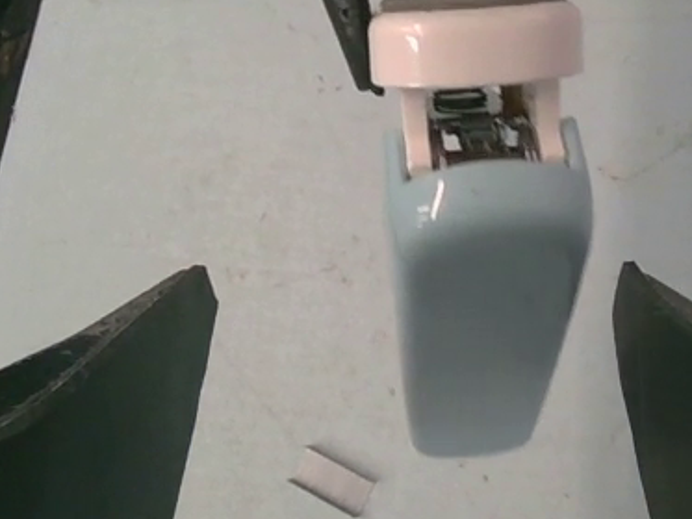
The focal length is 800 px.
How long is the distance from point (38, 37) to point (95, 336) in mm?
267

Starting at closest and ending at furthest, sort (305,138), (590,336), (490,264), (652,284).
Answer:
(490,264), (652,284), (590,336), (305,138)

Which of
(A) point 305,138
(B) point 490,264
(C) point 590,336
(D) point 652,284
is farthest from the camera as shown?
(A) point 305,138

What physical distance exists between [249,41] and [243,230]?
0.078 meters

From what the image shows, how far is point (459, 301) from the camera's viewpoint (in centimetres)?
10.6

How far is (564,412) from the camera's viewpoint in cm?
26.5

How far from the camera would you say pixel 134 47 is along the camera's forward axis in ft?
1.082

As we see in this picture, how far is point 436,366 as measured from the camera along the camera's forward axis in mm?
113

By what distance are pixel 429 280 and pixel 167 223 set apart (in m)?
0.220

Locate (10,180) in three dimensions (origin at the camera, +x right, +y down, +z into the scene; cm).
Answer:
(-13.2, -3.2, 32.7)

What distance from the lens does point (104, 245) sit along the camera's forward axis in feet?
1.026

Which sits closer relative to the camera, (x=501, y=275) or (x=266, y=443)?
(x=501, y=275)

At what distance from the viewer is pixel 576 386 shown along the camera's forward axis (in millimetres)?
266

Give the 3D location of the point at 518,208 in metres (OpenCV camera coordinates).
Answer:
(0.022, -0.006, 0.099)

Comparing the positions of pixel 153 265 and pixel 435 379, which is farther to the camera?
pixel 153 265

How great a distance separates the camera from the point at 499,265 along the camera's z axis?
4.04 inches

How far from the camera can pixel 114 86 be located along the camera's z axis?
1.075ft

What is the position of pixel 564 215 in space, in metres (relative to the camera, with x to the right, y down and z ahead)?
(0.028, -0.005, 0.099)

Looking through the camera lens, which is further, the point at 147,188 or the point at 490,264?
the point at 147,188

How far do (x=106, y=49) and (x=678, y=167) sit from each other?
230 millimetres

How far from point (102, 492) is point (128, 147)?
0.774ft

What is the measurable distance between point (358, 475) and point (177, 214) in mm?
118

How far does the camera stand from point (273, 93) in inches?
12.31
